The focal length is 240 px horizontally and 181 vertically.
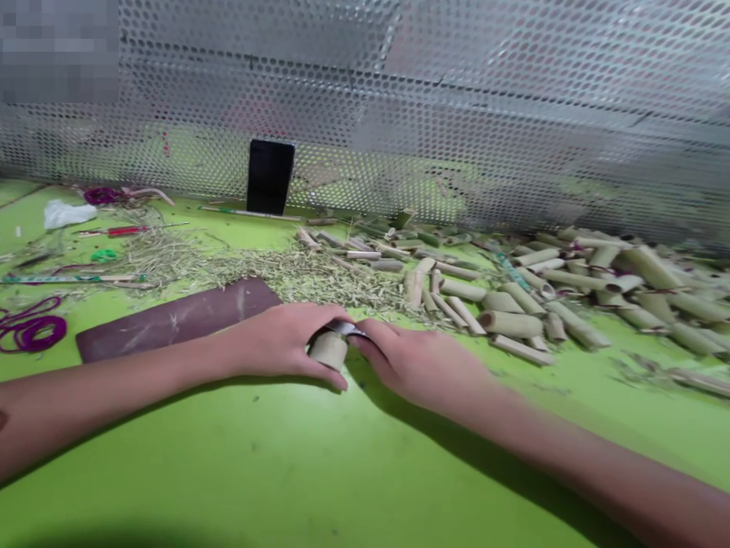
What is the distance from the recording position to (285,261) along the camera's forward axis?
14.08 inches

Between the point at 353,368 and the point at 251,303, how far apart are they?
15.6 centimetres

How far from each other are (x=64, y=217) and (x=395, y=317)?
0.531 meters

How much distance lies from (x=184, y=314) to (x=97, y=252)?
0.602ft

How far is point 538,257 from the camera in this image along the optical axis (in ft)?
1.777

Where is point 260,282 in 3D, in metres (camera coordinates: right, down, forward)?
(-0.146, 0.016, 0.317)

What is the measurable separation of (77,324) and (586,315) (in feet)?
2.288

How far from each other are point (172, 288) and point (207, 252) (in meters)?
0.100

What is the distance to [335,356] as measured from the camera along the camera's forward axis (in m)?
0.247

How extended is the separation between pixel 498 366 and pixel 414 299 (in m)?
0.133

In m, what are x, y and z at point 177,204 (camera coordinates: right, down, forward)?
(-0.360, -0.183, 0.385)

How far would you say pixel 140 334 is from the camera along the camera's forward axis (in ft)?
0.671

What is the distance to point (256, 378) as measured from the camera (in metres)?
0.204

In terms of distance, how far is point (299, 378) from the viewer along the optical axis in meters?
0.225

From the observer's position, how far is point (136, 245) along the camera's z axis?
0.914 ft

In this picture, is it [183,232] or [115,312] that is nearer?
[115,312]

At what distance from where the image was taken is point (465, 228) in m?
0.608

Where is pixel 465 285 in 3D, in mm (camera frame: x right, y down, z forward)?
(140, 23, 428)

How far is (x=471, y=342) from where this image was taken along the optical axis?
1.214ft
